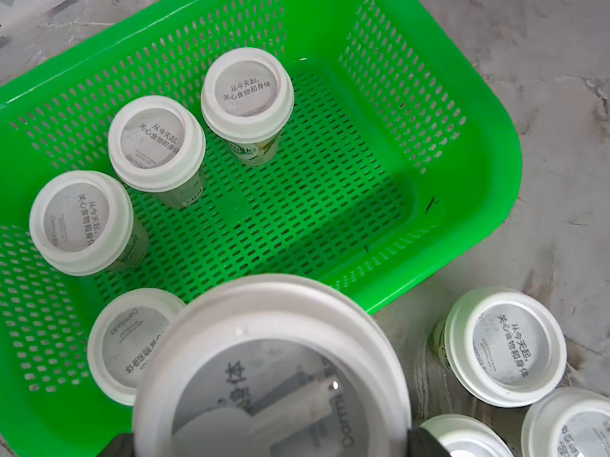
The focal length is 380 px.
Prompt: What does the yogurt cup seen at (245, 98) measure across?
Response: Approximately 2.6 inches.

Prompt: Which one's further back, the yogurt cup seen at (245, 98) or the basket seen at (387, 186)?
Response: The basket.

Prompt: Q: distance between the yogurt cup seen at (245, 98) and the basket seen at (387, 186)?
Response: Approximately 5.8 inches.

